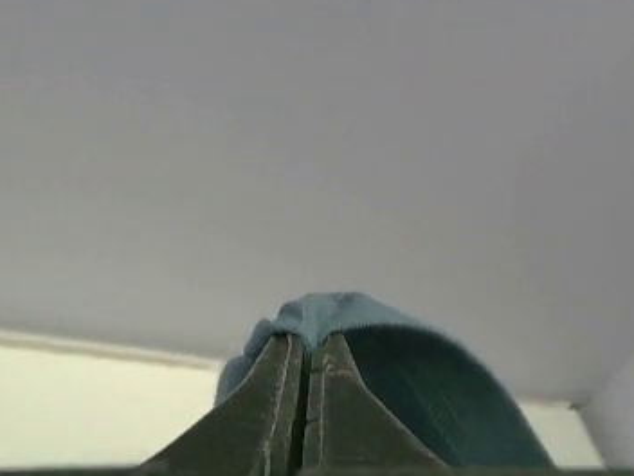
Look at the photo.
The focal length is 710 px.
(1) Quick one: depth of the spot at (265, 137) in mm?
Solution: approximately 644 mm
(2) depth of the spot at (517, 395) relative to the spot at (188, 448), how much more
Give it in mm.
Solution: approximately 893 mm
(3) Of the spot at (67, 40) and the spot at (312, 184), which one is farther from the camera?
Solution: the spot at (312, 184)
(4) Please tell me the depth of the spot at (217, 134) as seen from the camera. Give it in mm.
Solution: approximately 633 mm
